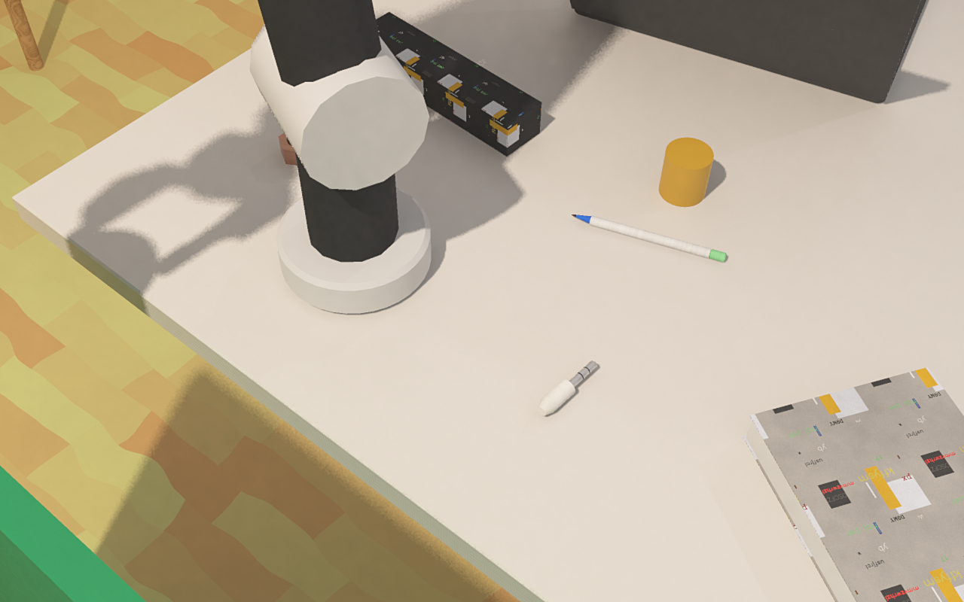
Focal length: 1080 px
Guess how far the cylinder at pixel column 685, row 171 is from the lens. ~0.895 meters
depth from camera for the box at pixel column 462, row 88 ~0.967 meters
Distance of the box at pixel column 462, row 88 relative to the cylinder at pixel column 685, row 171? ~0.217 meters
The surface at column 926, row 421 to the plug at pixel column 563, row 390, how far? ~0.254 meters
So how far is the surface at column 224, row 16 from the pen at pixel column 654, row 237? ~1.575 meters
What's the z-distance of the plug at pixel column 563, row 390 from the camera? ~0.783 meters
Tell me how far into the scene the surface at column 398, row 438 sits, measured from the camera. ~0.770 meters
